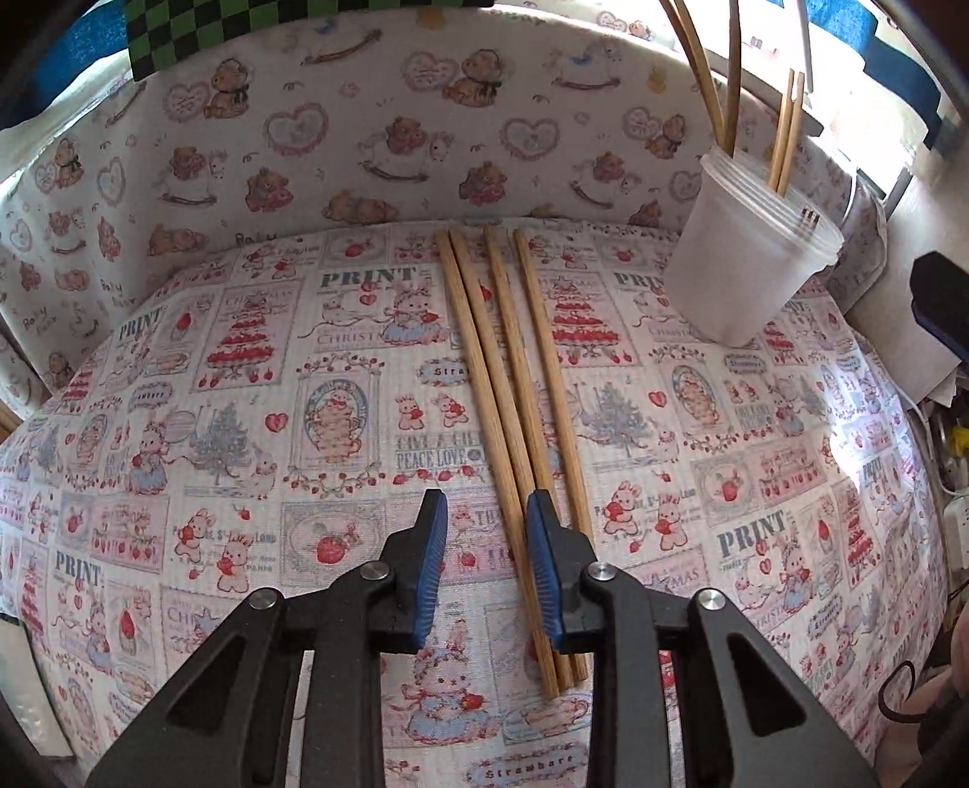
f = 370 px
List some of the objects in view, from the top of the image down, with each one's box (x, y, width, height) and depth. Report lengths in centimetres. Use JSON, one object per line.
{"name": "white plastic cup", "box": [664, 147, 180, 200], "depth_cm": 14.4}
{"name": "wooden chopstick", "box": [484, 225, 104, 456], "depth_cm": 15.8}
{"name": "wooden chopstick", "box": [448, 227, 126, 462], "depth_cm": 15.6}
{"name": "wooden chopstick", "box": [435, 230, 123, 468], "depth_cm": 14.4}

